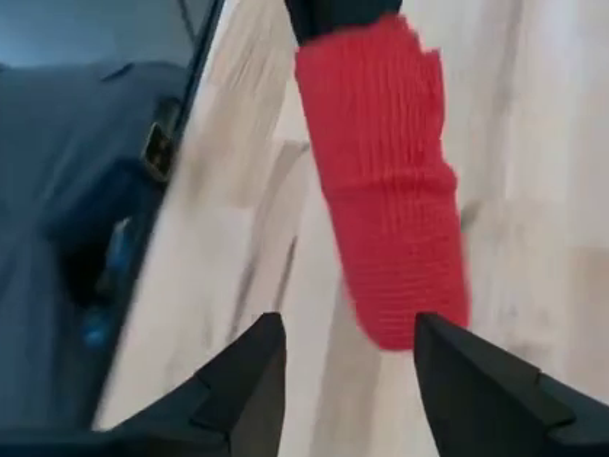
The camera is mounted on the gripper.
Robot, is the red cloth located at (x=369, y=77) under 4 centimeters from your finger tips? Write 1 for yes and 0 for no.
0
